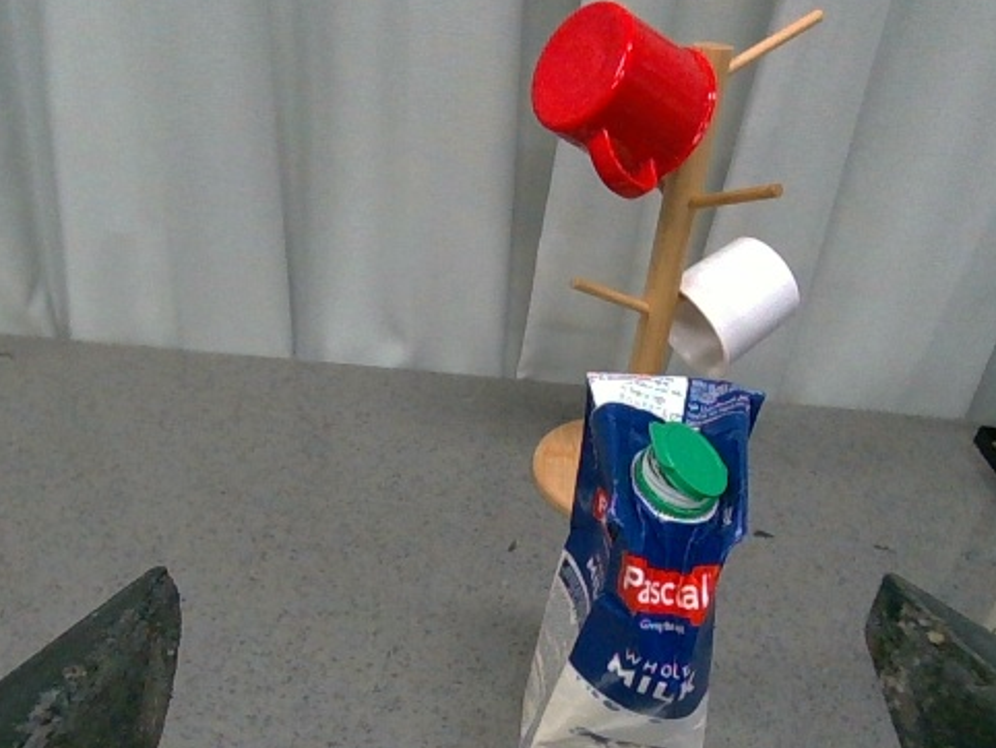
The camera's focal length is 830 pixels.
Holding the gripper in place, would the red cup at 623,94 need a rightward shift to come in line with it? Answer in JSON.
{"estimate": false}
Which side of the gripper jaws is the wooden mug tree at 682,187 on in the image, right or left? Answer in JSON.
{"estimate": "right"}
